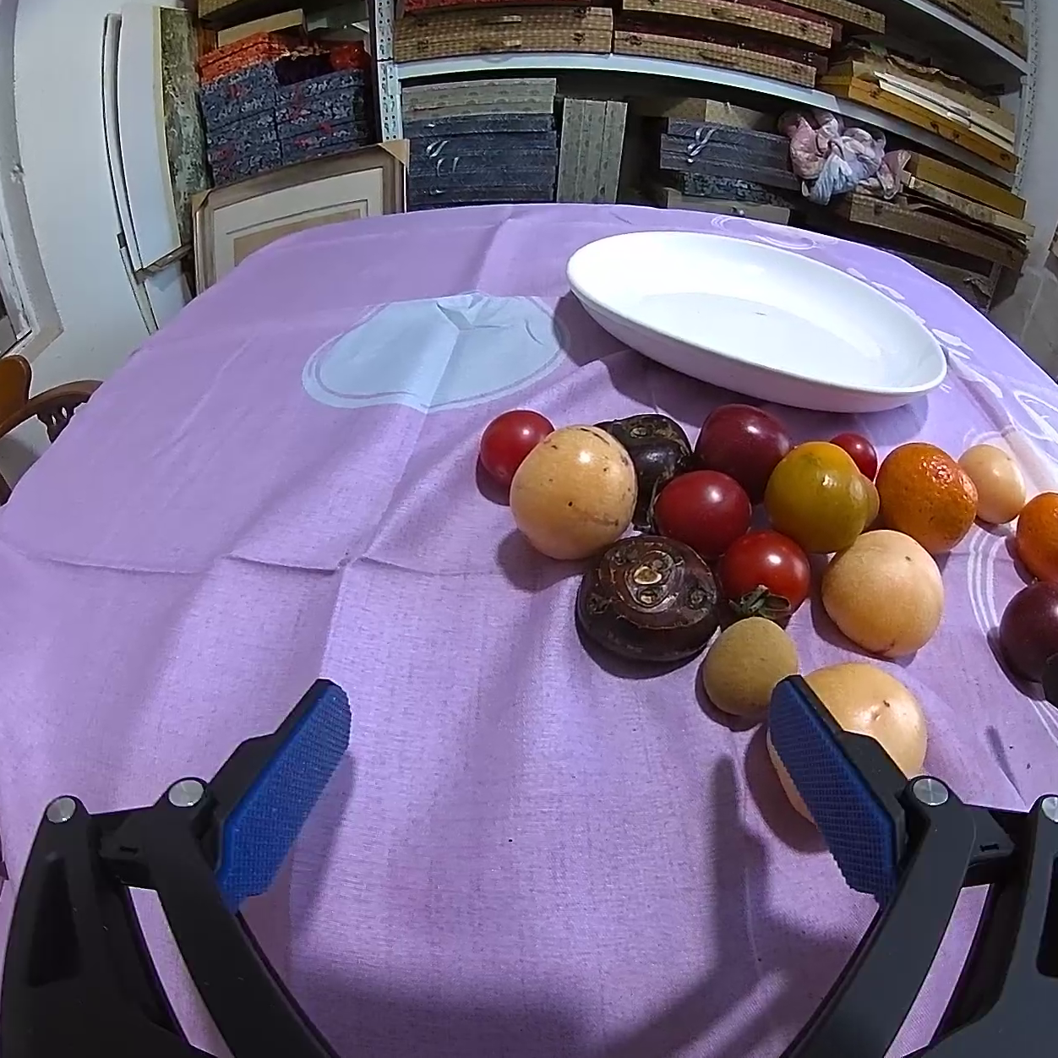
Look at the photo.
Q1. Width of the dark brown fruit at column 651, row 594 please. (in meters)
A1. 0.042 m

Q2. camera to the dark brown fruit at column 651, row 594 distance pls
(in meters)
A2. 0.147 m

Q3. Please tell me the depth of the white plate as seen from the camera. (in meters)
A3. 0.321 m

